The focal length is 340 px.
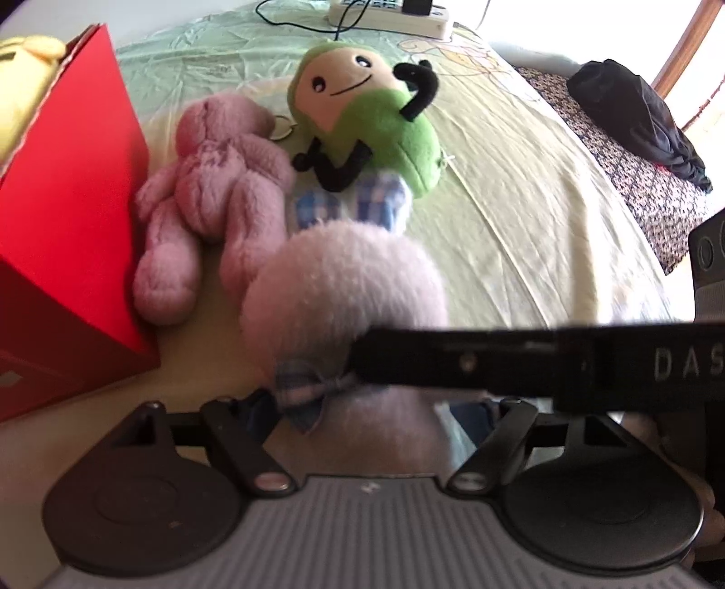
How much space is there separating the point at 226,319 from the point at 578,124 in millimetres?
719

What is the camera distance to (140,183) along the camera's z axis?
7.24 inches

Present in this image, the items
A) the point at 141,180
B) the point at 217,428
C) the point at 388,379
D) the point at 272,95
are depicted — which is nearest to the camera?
the point at 217,428

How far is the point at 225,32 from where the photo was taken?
31.7cm

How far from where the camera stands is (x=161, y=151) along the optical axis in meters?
0.216

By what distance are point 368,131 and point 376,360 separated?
130 millimetres

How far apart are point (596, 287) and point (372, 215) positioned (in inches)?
6.82

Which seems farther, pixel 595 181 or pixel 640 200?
pixel 640 200

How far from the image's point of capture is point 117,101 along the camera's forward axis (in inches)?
5.57

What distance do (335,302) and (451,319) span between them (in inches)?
4.00

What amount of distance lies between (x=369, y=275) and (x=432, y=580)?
81mm

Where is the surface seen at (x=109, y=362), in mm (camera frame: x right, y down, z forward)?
(-128, 30, 124)

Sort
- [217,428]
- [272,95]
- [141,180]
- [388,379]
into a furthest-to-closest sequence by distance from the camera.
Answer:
[272,95] → [141,180] → [388,379] → [217,428]

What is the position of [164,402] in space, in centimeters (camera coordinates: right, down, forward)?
(-10.9, 5.2, 14.5)

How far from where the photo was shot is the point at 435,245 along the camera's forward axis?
204mm

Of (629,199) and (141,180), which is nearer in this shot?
(141,180)

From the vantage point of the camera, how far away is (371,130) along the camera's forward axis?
0.167 m

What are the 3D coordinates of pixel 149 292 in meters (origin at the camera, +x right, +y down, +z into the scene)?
(-0.105, -0.004, 0.133)

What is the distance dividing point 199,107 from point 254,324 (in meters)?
0.153

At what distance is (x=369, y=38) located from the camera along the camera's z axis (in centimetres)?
32.2

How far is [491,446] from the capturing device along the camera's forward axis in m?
0.074

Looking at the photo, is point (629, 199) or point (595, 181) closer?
point (595, 181)

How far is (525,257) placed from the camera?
209 millimetres
